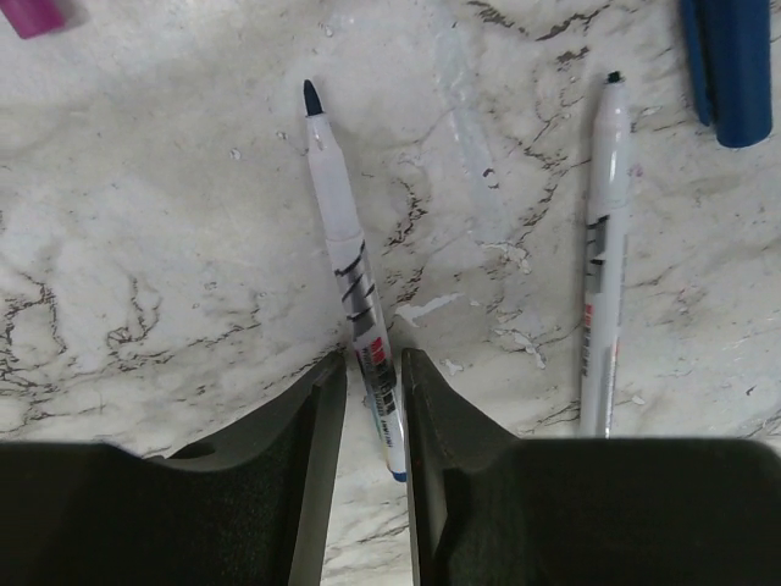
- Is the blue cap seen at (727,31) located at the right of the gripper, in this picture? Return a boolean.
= True
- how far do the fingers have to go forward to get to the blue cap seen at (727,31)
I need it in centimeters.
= 2
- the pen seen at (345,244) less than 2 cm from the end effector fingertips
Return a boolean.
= False
